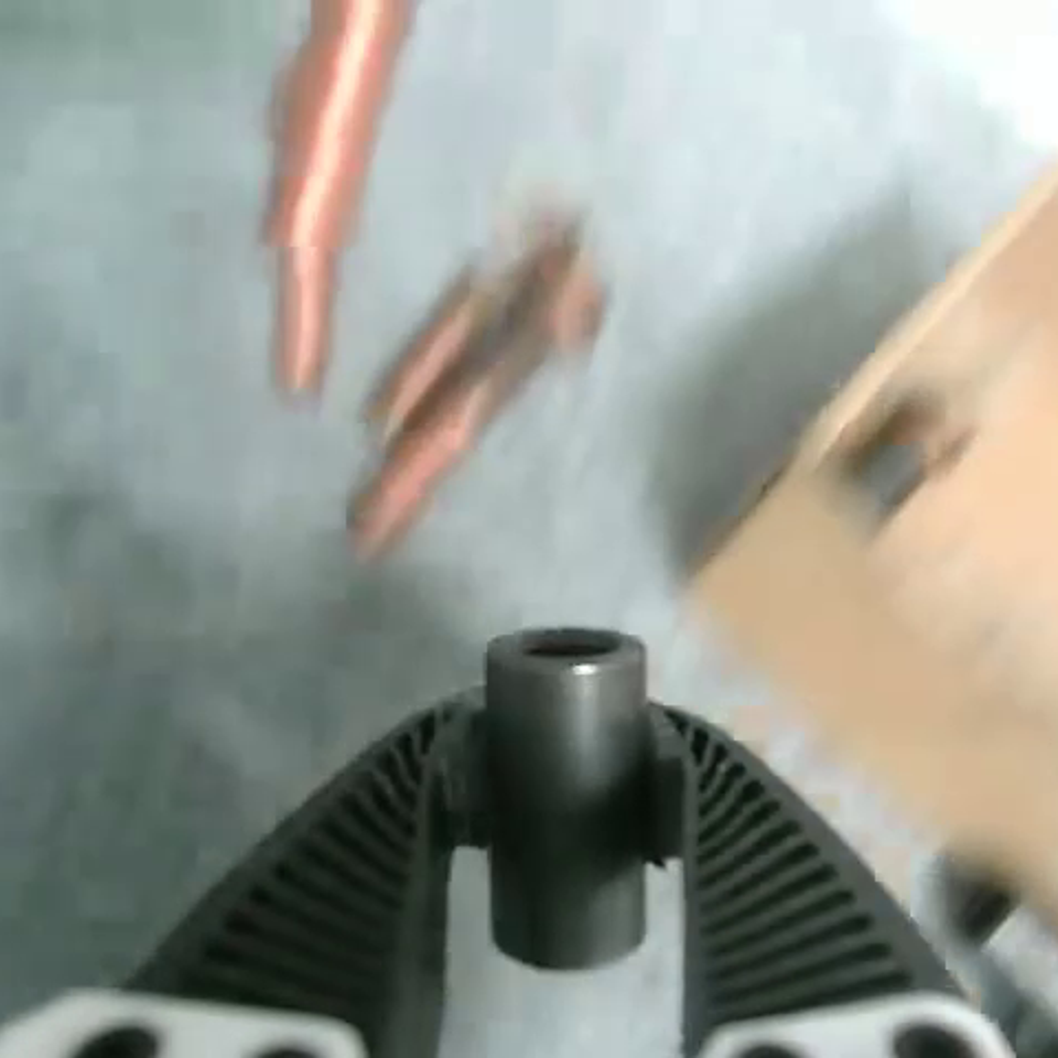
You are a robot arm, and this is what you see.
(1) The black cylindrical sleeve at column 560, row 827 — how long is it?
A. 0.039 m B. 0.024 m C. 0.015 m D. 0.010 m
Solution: A
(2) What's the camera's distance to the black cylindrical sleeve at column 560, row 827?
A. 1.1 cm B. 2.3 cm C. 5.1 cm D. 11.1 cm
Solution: D
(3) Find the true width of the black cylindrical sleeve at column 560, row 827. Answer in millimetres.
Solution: 18 mm.
